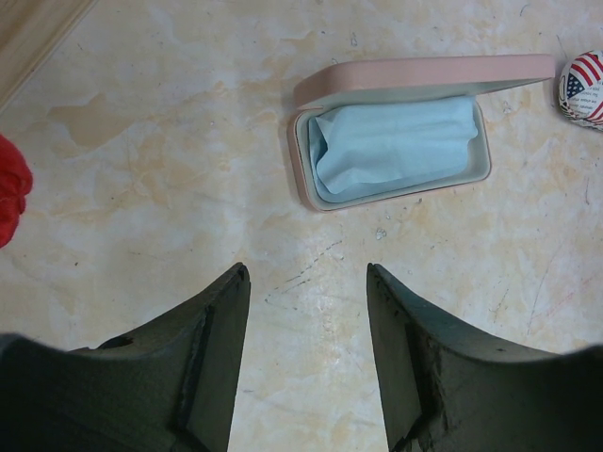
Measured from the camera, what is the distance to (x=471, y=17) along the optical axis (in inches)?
12.36

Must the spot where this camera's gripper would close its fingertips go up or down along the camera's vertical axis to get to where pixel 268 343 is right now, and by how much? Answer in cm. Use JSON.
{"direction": "down", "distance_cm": 5.8}

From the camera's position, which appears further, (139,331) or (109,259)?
(109,259)

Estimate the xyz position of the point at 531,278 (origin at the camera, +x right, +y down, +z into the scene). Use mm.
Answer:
(201, 46, 324)

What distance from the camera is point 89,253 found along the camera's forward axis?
20.9 cm

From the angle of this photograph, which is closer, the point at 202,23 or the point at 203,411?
the point at 203,411

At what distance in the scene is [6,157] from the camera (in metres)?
0.084

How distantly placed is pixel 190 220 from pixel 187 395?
16.4 centimetres

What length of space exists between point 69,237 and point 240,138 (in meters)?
0.117

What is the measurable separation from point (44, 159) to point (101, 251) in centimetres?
5.9

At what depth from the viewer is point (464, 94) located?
27.1 cm

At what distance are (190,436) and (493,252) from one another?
0.296 meters

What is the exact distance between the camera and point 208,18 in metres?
0.237

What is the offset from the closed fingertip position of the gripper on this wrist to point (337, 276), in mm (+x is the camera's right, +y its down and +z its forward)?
(21, 16, 111)

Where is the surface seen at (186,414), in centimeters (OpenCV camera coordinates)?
(-2.5, 3.9, 7.5)

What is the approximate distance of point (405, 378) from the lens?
0.090 meters

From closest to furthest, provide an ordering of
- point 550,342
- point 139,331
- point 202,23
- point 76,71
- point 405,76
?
point 139,331, point 405,76, point 76,71, point 202,23, point 550,342

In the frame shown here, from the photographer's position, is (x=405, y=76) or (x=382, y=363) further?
(x=405, y=76)

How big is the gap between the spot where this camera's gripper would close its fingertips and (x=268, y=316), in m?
0.105

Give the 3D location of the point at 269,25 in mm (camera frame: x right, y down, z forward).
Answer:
(-25, -138, 251)

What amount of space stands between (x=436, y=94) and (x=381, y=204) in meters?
0.084

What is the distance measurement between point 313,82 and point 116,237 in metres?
0.143

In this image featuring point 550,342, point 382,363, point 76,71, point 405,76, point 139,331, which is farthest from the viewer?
point 550,342

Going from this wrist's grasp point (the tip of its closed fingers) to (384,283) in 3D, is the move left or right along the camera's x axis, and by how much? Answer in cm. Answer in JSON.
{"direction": "right", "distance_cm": 2.5}

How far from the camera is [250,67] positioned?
24.5 cm

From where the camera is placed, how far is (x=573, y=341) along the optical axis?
33.8 centimetres

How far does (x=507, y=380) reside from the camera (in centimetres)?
4.7
